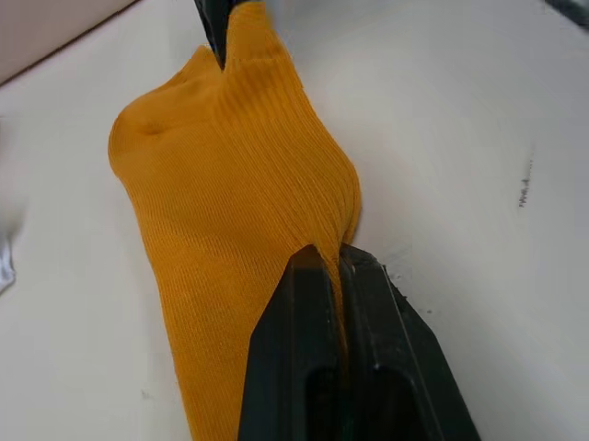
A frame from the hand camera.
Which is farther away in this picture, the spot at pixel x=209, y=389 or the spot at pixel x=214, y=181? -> the spot at pixel x=214, y=181
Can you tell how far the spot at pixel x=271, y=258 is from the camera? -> 10.0 cm
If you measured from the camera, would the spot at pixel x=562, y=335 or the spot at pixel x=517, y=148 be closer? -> the spot at pixel x=562, y=335
